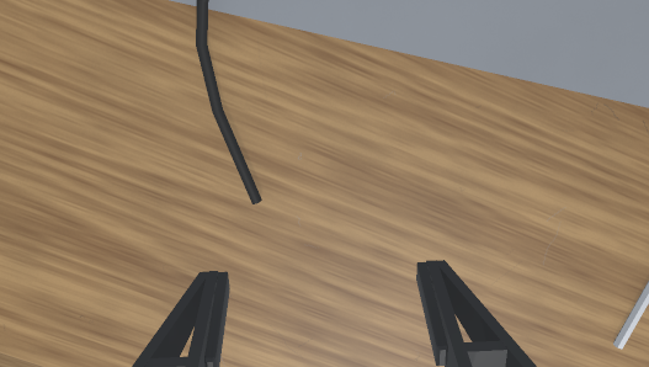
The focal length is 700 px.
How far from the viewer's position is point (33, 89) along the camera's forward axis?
31.4cm

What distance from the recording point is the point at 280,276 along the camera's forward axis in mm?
353

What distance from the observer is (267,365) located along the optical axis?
371 mm

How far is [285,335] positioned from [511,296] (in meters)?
0.118

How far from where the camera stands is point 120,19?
1.000 ft

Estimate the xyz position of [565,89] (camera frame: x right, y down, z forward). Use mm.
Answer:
(113, -44, 324)

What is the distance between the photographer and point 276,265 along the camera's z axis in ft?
1.150

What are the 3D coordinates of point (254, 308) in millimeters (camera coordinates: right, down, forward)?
(-36, 63, 359)

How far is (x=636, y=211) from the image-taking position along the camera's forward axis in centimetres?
34.8

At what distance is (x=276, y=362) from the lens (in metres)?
0.371

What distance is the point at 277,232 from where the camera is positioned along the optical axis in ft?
1.129

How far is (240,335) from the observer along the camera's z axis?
36.4 cm

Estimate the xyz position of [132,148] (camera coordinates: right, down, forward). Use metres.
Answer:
(-0.090, -0.016, 0.326)
